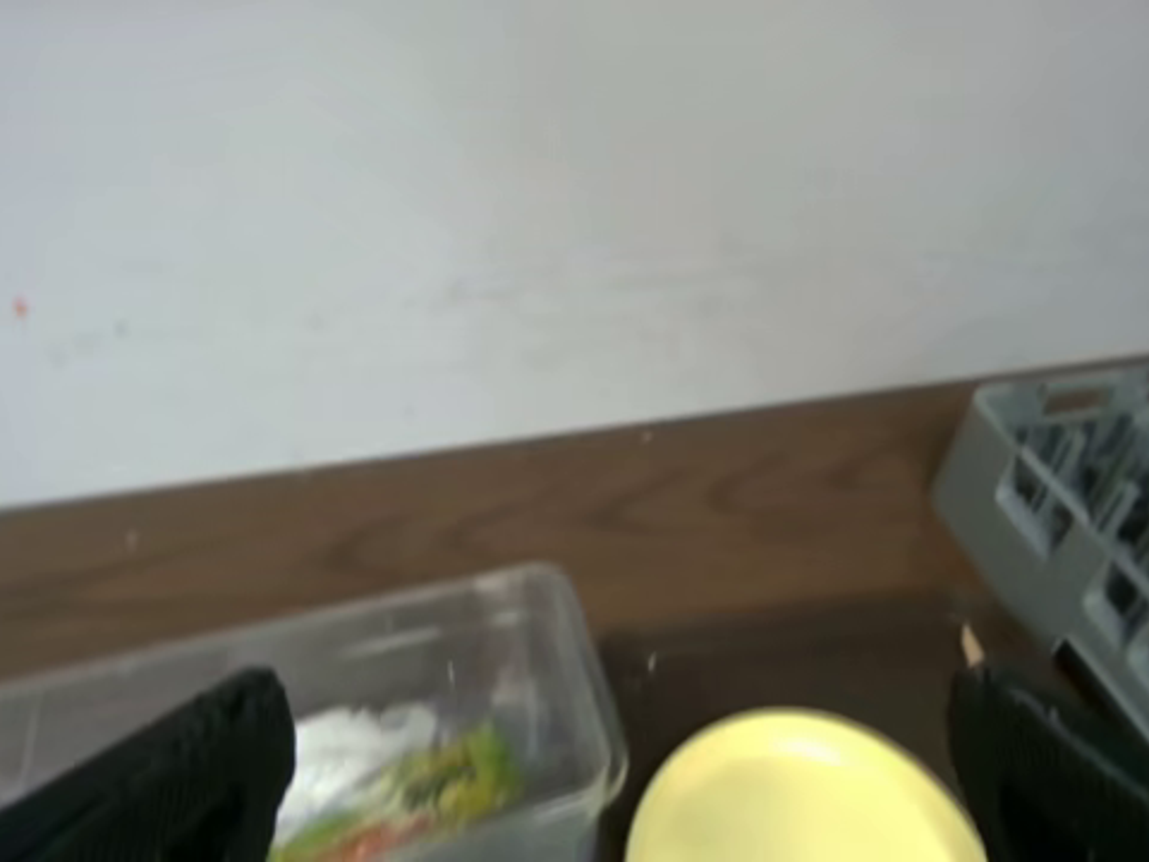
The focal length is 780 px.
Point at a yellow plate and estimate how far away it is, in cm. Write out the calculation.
Position in the image: (788, 788)
Endpoints: (649, 785), (941, 785)
Size in the image = 941 - 649 = 292 px
True size: about 15.8 cm
Depth = focal length * true size / size in the image = 780 * 15.8 / 292 = 42.2 cm
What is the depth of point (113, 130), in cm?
44.9
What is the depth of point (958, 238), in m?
0.64
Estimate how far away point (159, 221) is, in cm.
48.5
